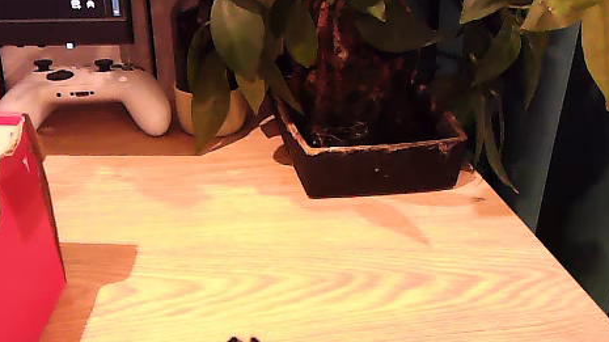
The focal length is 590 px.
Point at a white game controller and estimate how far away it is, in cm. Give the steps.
Location: (47, 88)
Endpoints: (9, 89), (167, 100)
Apparent size = √((167 - 9)² + (100 - 89)²) = 158 px
Physical size ≈ 14.5 cm
Depth = focal length × physical size / apparent size = 590 × 14.5 / 158 = 54.1 cm
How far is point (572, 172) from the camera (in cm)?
59.0
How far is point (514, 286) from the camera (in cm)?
36.0
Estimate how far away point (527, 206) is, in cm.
61.2
